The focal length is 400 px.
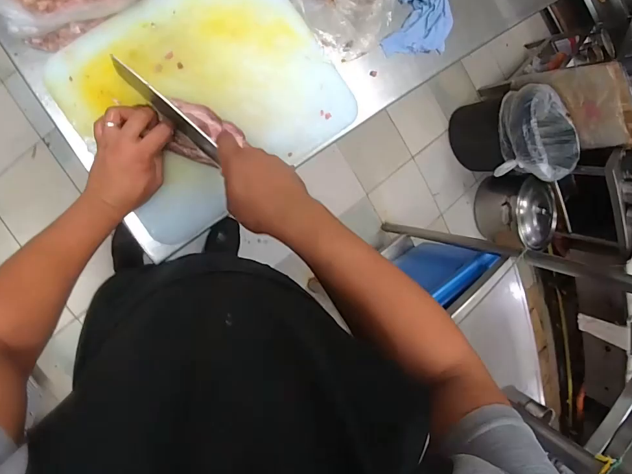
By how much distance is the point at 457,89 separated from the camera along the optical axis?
182.4 centimetres

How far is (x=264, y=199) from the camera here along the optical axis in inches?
17.13

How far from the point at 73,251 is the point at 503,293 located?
1.070m

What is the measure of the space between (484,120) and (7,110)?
81.38 inches

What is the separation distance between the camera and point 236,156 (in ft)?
1.456

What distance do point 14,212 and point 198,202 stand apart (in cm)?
102.6

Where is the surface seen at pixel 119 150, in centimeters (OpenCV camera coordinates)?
(-23.0, -11.0, 43.1)

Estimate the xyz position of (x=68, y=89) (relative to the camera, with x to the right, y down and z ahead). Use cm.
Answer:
(-32.8, -21.9, 45.2)

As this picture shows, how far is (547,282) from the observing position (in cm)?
212.5

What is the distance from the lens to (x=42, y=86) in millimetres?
446

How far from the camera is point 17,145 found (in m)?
1.094

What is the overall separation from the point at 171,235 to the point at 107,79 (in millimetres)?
245

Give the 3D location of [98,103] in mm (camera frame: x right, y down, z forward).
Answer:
(-287, -193, 471)

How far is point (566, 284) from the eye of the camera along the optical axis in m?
1.970

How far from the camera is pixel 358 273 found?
399 mm

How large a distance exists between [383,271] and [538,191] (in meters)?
1.605

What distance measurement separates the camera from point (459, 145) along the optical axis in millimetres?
1819
